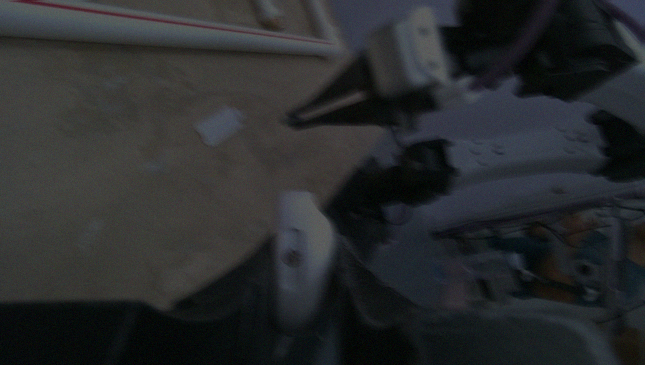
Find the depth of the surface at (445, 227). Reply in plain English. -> The camera is 83.5 cm from the surface at (445, 227).
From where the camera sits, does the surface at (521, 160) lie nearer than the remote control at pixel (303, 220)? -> Nope
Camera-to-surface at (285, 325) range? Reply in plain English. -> Looks like 10.2 cm.
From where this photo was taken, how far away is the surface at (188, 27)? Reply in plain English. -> Roughly 28.5 cm.
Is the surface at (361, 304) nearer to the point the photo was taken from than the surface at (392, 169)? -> Yep
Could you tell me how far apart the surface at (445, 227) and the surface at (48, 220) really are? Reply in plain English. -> My estimate is 80.1 cm.
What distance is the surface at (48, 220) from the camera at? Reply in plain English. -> Maybe 18.9 cm.
